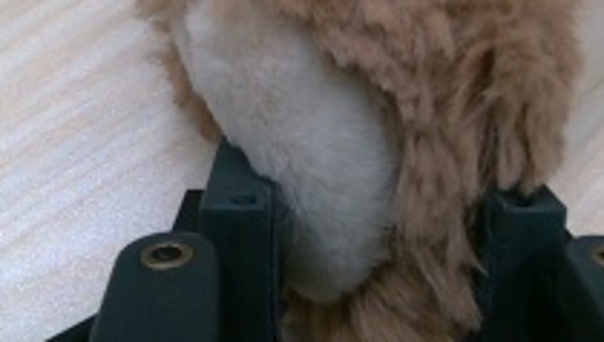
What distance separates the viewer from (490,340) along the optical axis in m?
0.074

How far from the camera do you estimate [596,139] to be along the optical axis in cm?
12.4

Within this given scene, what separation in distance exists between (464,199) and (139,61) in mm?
79

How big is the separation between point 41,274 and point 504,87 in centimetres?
8.2

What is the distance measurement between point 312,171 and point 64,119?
0.224 ft

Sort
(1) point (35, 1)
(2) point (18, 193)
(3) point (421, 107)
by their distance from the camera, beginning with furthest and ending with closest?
(1) point (35, 1)
(2) point (18, 193)
(3) point (421, 107)

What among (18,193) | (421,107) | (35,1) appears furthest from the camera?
(35,1)

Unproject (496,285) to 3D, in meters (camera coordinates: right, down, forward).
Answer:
(0.022, 0.013, 0.072)

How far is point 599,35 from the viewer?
0.137 m

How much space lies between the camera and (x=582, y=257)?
66 millimetres

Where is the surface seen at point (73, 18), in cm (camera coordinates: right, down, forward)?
(-5.0, -3.3, 13.4)

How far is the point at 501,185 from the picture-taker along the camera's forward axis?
0.232 ft

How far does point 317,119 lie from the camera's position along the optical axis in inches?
2.83

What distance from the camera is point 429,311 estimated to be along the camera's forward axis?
78mm

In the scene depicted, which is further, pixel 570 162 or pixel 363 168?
pixel 570 162

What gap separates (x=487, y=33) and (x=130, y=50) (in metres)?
0.085

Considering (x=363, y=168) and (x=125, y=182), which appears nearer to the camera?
(x=363, y=168)

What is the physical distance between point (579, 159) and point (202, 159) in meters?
0.073

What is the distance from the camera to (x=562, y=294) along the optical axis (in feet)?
0.216

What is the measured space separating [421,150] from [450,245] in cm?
1.2

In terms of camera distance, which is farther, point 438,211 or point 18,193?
point 18,193

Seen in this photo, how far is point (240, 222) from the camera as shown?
71 millimetres

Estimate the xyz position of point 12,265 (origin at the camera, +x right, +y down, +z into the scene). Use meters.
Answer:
(-0.050, 0.016, 0.108)
